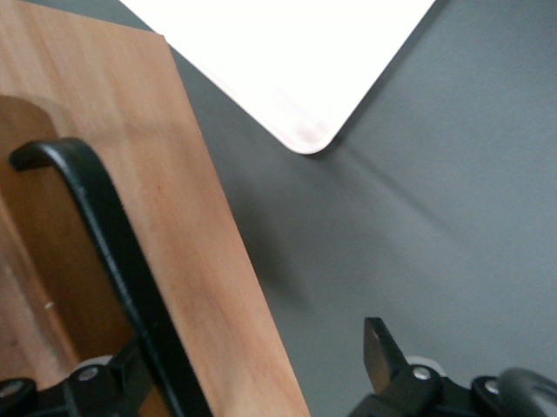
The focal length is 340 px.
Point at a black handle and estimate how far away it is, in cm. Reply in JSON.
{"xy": [112, 252], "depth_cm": 11.2}
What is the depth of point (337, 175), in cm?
35.4
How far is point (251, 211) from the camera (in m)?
0.420
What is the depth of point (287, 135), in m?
0.361
